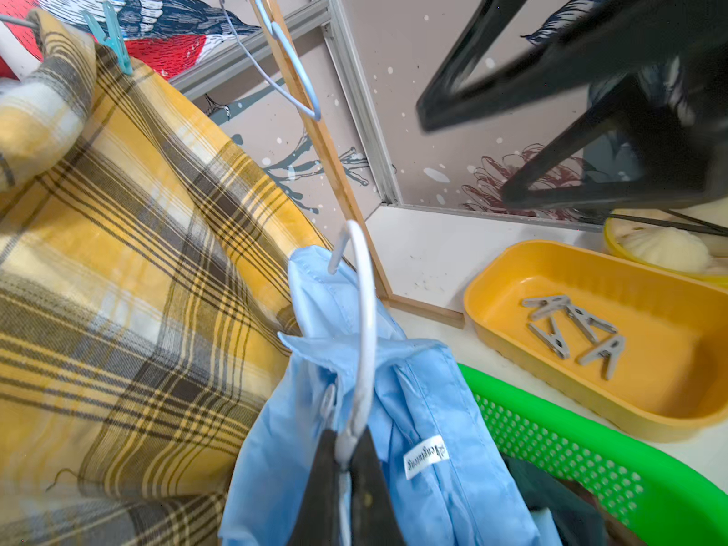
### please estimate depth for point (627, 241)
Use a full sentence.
Measured from the camera, point (627, 241) is 41.0 cm away.

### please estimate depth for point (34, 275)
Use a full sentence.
Measured from the camera, point (34, 275) is 15.7 cm away.

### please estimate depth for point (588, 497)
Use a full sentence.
Measured from the camera, point (588, 497) is 26.0 cm away.

